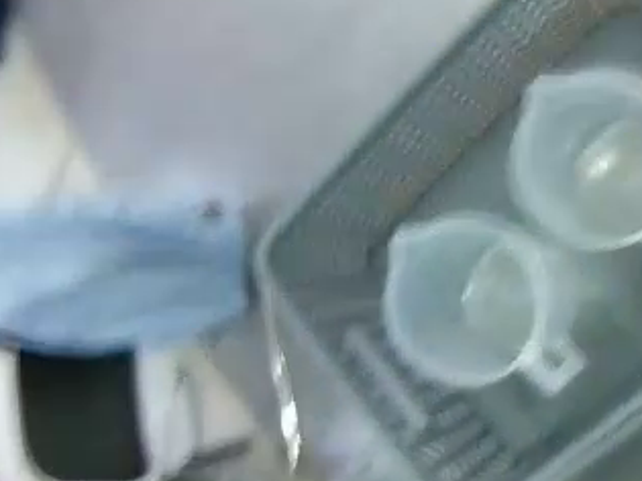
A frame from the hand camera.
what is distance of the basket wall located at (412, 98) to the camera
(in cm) About 43.4 centimeters.
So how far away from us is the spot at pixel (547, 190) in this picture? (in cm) About 41.2 centimeters.
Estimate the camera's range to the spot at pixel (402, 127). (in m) About 0.455 meters.
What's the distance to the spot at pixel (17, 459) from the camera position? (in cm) About 235.1 centimeters.
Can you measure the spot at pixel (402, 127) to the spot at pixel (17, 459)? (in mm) About 2342 millimeters.
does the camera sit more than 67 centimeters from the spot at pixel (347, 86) Yes.
